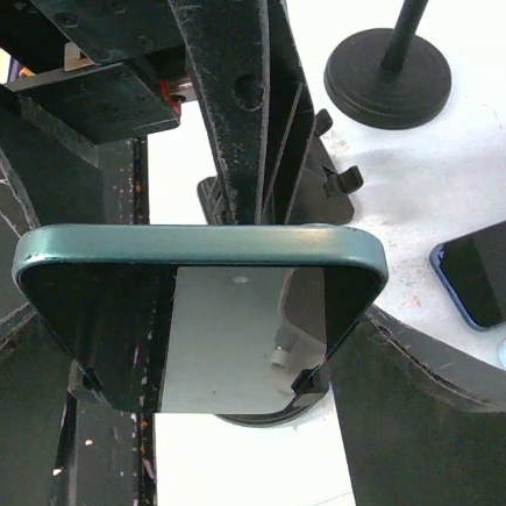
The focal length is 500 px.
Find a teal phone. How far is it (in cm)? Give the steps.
Position in the image: (199, 314)
Endpoints: (44, 319), (356, 320)
Size in pixels = sqrt((356 - 44)^2 + (320 - 319)^2) = 312 px
Actual size ≈ 6.6 cm
Depth = focal length * actual size / size in pixels = 500 * 6.6 / 312 = 10.6 cm
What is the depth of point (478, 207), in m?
0.400
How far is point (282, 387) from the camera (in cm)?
15.1
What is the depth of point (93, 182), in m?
0.198
